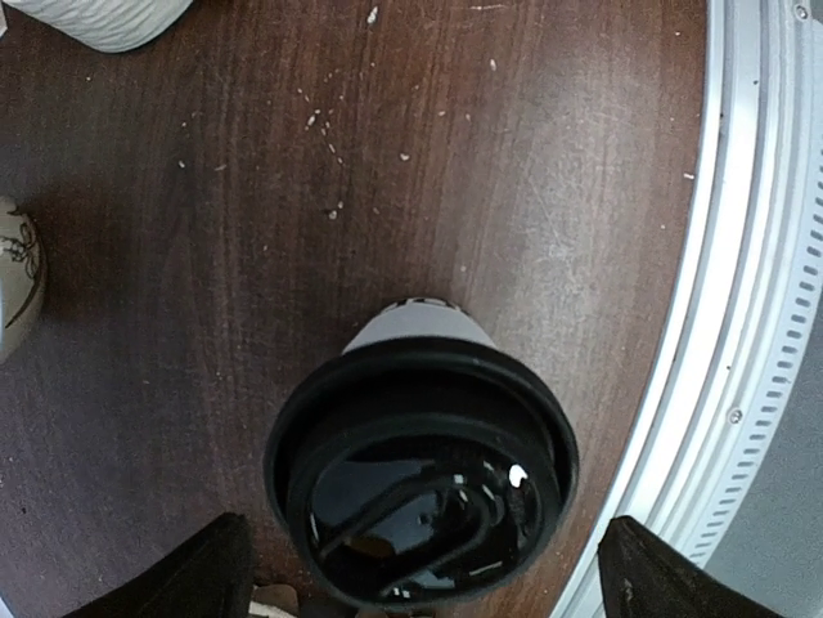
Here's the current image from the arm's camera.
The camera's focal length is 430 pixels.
right shift needed to reach the white mug seen at (x=112, y=26)?
No.

Gripper aimed at the black lid, within 30 millimetres?
Yes.

Depth to the black lid, please. Report lengths in millimeters. Answer in a sentence.
The depth of the black lid is 95 millimetres.

How far forward must the end effector still travel before its fingertips draw even with the white mug seen at (x=112, y=26)? Report lengths in millimeters. Answer in a sentence.
The gripper's remaining advance to be level with the white mug seen at (x=112, y=26) is 126 millimetres.

